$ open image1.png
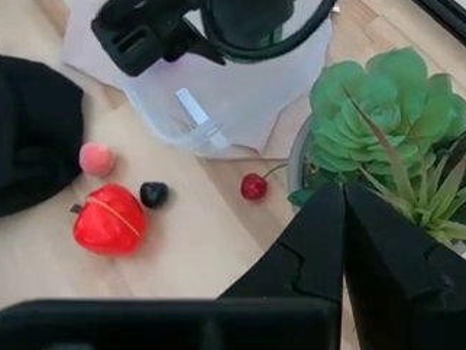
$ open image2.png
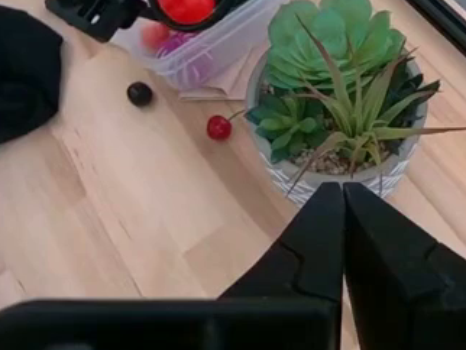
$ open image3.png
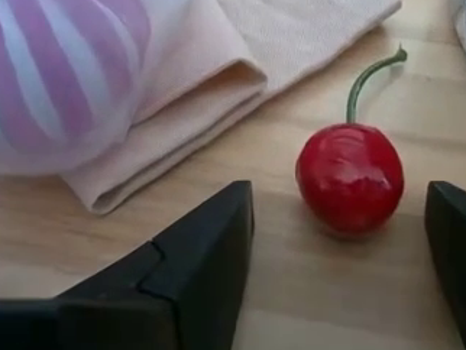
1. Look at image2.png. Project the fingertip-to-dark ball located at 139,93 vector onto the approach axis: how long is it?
353 millimetres
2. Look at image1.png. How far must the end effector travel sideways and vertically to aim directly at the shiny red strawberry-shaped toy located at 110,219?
left 168 millimetres, then down 153 millimetres
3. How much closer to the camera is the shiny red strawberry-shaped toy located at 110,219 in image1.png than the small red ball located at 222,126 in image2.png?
64 millimetres
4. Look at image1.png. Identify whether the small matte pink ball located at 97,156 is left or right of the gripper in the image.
left
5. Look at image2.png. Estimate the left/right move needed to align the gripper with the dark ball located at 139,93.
left 174 millimetres
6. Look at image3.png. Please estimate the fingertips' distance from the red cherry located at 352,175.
16 millimetres
